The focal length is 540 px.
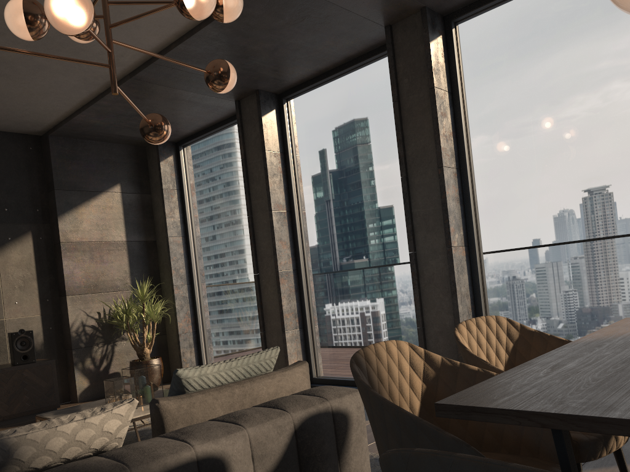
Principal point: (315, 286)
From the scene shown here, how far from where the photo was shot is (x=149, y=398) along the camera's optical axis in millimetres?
3829

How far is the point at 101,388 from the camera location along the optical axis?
20.6ft

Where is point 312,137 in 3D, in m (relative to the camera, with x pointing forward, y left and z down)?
(5.32, 0.03, -1.45)

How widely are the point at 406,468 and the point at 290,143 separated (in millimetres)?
5162

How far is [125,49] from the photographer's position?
432 centimetres

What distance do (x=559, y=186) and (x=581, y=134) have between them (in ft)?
1.18

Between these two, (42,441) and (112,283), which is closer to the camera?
(42,441)

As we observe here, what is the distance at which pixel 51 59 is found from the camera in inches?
172

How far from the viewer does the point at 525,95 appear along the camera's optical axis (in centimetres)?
389

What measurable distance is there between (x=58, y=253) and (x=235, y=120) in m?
2.50

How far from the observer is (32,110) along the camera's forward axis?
539 cm

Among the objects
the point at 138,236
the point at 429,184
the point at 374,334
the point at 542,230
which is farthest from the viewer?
the point at 138,236

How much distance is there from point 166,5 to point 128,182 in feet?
14.8

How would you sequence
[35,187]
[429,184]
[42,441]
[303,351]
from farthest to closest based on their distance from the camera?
[35,187] > [303,351] > [429,184] > [42,441]

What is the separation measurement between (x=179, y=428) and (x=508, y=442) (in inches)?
44.1

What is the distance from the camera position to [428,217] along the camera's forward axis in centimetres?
420

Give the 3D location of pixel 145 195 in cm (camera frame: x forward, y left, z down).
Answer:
(687, 214, -114)

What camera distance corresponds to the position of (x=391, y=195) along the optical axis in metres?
4.74

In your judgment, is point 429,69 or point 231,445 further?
point 429,69

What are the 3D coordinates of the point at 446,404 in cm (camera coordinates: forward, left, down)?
(110, -26, 24)

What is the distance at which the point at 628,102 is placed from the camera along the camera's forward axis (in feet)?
11.3

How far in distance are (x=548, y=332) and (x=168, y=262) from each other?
178 inches

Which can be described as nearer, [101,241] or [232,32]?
[232,32]
